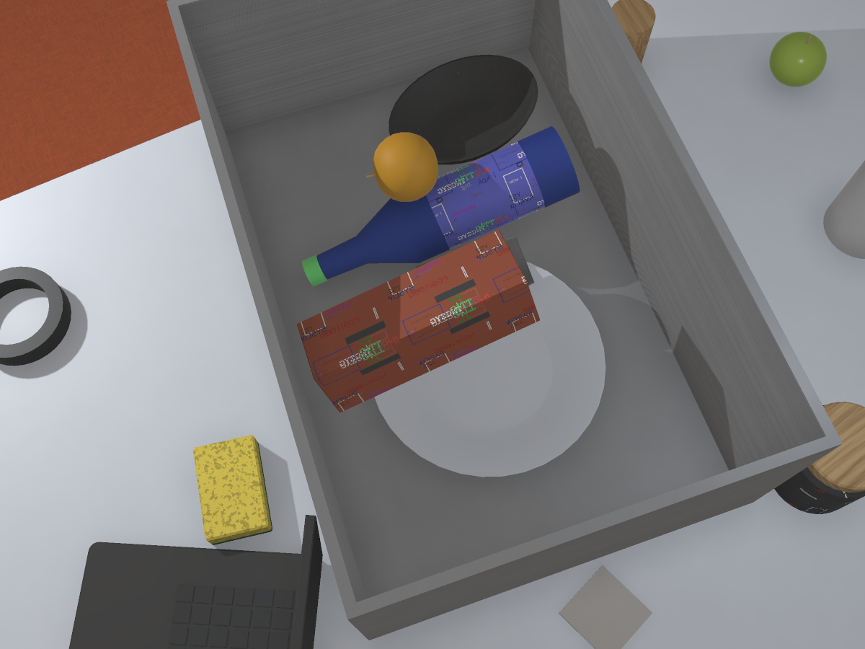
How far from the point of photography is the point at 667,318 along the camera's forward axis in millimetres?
956

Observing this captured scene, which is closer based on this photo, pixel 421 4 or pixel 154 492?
pixel 154 492

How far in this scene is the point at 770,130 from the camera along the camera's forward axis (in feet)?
3.55

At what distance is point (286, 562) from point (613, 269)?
46.3 centimetres

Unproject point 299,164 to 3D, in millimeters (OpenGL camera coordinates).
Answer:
(-154, 185, -1063)

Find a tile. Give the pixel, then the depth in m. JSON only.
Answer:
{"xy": [605, 611], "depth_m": 0.870}

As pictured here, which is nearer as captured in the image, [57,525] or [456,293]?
[456,293]

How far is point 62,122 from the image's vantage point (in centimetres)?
209.8

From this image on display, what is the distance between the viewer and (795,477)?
859 millimetres

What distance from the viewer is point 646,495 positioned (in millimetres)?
912

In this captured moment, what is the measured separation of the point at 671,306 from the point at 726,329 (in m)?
0.11

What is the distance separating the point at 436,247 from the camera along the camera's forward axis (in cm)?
96.4

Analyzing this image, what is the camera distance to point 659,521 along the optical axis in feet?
2.54

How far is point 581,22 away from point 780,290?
0.36 meters

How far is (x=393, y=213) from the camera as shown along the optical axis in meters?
0.95

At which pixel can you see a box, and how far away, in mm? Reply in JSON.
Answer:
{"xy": [417, 321], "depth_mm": 825}

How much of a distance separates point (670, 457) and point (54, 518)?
2.027ft

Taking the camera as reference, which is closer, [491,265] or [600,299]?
[491,265]

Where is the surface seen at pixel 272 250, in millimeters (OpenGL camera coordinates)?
(-178, 82, -1020)
